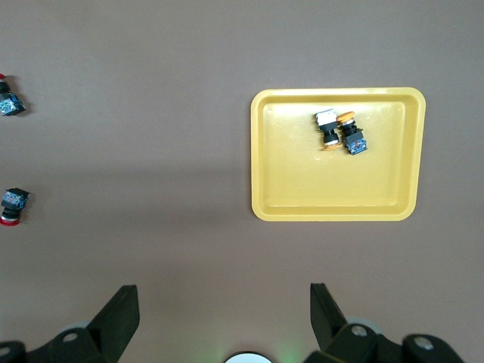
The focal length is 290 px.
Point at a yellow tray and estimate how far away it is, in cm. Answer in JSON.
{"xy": [303, 181], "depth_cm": 61.7}
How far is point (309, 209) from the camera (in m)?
0.619
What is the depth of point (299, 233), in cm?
63.9
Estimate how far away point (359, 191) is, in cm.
61.6
